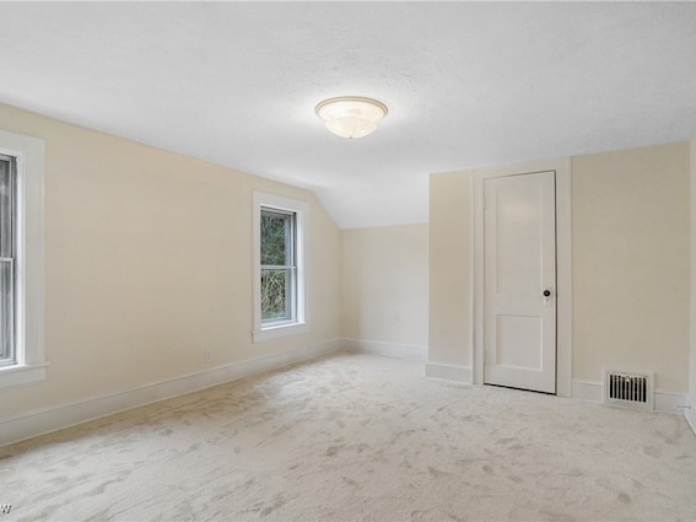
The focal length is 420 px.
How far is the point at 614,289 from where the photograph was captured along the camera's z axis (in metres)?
3.74

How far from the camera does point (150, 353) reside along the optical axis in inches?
141

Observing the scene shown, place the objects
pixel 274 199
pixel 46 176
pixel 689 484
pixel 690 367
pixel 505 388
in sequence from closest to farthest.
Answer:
pixel 689 484
pixel 46 176
pixel 690 367
pixel 505 388
pixel 274 199

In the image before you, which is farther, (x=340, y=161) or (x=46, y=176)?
(x=340, y=161)

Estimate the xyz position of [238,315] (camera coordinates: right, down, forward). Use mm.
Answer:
(-1160, 573, 4446)

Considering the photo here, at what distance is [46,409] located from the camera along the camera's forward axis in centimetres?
286

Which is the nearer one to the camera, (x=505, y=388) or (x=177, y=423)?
(x=177, y=423)

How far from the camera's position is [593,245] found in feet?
12.6

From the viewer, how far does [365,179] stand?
4.83 metres

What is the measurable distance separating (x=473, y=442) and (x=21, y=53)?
338 centimetres

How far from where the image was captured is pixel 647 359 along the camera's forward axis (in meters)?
3.59

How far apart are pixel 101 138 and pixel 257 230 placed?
71.5 inches

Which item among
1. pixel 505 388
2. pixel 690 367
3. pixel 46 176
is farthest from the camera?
pixel 505 388

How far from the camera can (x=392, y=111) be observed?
9.19 ft

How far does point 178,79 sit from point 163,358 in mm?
2414

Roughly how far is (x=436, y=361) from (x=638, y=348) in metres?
1.77

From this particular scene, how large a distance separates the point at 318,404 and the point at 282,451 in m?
0.94

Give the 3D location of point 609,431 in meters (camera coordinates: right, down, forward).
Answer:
(1.84, 1.21, 3.05)

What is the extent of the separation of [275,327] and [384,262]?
5.79 feet

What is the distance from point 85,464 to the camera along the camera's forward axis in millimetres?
2403

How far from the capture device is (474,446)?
2753 millimetres

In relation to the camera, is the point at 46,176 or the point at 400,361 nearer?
the point at 46,176

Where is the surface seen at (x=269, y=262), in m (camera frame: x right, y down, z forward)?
(-0.96, 0.02, 5.10)
